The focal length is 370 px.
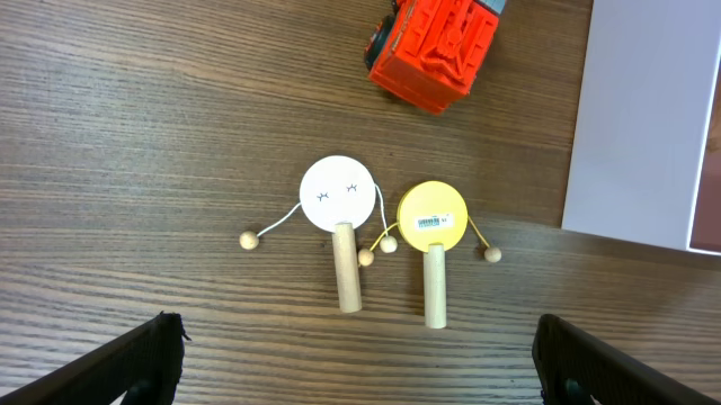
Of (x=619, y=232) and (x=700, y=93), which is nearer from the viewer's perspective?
(x=700, y=93)

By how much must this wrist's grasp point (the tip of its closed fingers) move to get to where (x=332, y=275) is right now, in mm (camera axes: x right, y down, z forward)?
(-18, 16, 156)

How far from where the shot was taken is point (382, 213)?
25.4 cm

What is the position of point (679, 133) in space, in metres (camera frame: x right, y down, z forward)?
(0.180, -0.040, 0.205)

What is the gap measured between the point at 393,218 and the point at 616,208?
14.7cm

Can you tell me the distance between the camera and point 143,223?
224mm

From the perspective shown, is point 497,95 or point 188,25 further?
point 497,95

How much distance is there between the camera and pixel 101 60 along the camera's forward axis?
214 millimetres

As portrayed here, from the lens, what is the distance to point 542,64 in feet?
0.898

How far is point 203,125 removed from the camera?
228mm

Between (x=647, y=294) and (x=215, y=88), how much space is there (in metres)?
0.375

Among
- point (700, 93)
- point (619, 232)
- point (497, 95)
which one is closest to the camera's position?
point (700, 93)

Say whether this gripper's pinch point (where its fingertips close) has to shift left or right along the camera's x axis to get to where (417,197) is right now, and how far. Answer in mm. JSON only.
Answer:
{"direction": "right", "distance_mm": 39}

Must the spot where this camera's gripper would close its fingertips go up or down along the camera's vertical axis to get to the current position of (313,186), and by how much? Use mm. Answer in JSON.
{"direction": "up", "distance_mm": 44}

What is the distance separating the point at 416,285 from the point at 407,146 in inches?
3.91

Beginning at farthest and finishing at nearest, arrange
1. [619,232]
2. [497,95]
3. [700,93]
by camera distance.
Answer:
1. [497,95]
2. [619,232]
3. [700,93]

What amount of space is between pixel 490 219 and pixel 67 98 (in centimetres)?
28.5

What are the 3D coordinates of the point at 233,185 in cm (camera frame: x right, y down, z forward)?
(-8.1, -1.2, 23.4)

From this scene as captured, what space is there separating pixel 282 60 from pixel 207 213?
10.9 centimetres

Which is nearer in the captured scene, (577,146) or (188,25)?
(188,25)

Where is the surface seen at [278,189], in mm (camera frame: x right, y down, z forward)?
(-54, -9, 240)

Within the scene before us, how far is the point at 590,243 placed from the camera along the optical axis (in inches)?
11.53

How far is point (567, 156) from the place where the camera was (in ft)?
0.928

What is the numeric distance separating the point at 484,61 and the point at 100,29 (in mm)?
248

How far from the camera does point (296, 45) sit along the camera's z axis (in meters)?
0.236

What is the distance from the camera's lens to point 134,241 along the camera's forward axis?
0.735 ft

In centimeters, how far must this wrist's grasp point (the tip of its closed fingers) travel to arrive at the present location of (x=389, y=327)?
17.7
